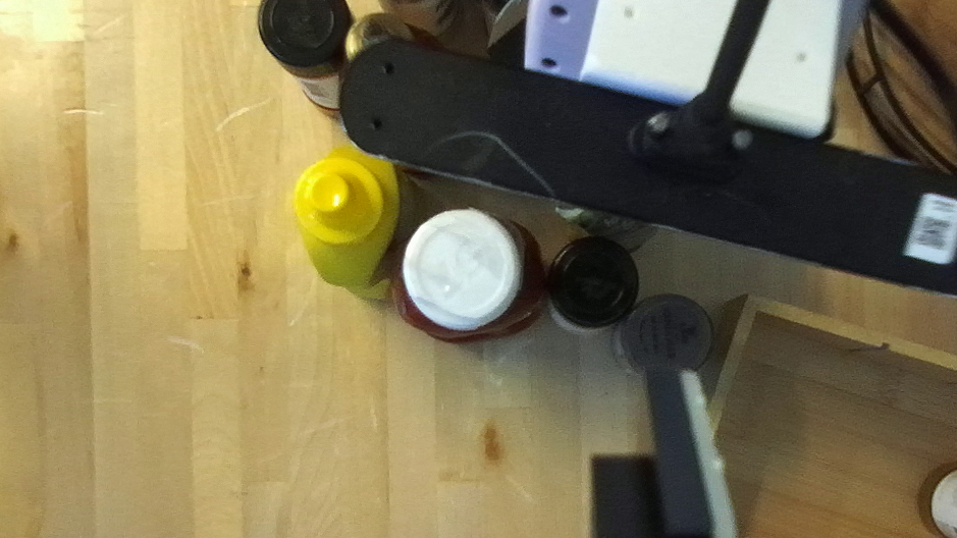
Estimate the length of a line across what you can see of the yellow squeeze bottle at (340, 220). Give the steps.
True span: about 4.5 cm
Opposite edges: (295, 215), (394, 227)
Span in pixels = sqrt((394 - 295)^2 + (227 - 215)^2) = 100 px
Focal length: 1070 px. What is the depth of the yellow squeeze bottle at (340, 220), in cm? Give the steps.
Depth = focal length * true span / span in pixels = 1070 * 4.5 / 100 = 48.1 cm
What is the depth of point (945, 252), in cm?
28.0
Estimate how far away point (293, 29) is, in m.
0.513
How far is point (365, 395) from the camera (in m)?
0.624
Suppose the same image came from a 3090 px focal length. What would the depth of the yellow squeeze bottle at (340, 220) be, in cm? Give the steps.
Depth = focal length * true span / span in pixels = 3090 * 4.5 / 100 = 139.1 cm
